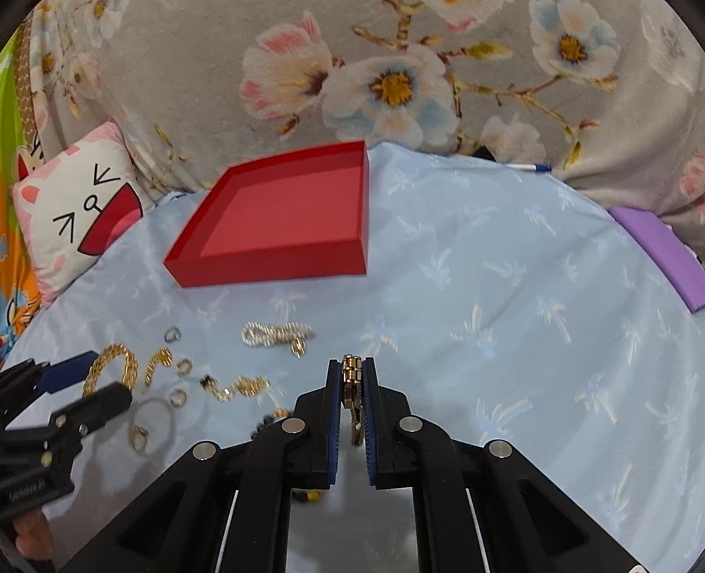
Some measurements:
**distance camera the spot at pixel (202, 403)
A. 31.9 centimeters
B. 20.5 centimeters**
B. 20.5 centimeters

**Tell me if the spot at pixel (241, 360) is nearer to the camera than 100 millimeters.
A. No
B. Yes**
A. No

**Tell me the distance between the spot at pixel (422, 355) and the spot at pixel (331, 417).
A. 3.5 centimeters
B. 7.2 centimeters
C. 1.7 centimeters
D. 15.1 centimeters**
D. 15.1 centimeters

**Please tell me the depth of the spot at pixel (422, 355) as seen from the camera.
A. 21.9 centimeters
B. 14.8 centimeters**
A. 21.9 centimeters

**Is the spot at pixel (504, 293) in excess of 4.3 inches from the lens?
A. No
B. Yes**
B. Yes

